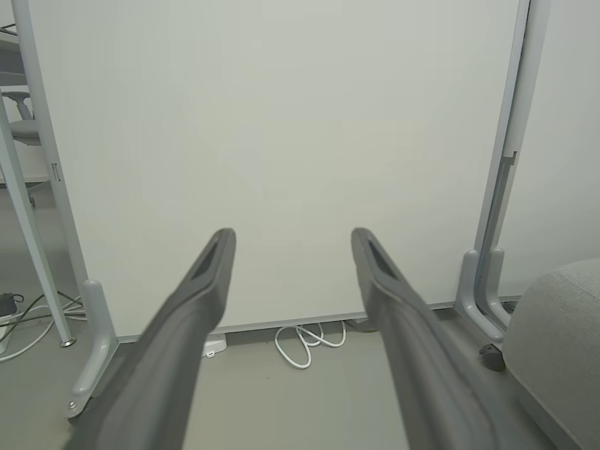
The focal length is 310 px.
> What's the distance from my viewpoint to the spot at pixel (72,399)?
Options: 1376 mm | 609 mm | 405 mm | 915 mm
609 mm
> What is the depth value of the spot at pixel (39,380)?
Options: 350 mm | 733 mm
733 mm
> Going by depth from the camera, is the spot at pixel (0,330) the nearer one relative to the spot at pixel (580,264)?
Options: Yes | No
No
